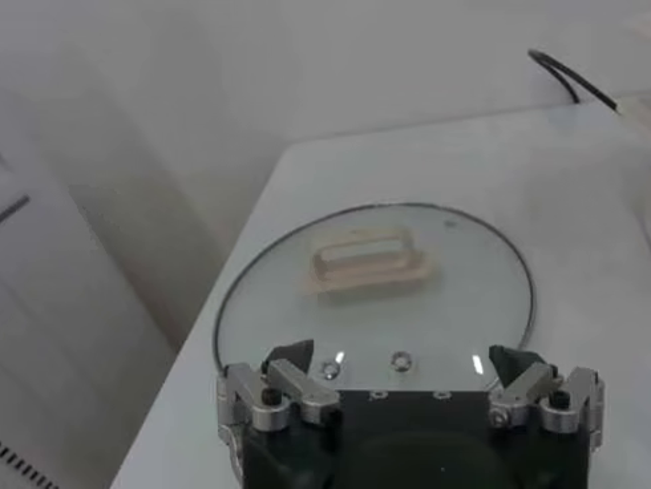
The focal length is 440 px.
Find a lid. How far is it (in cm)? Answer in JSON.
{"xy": [396, 281], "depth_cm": 36.3}
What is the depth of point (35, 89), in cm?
64.9
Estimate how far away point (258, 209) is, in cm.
55.6
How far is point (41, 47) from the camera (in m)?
0.61
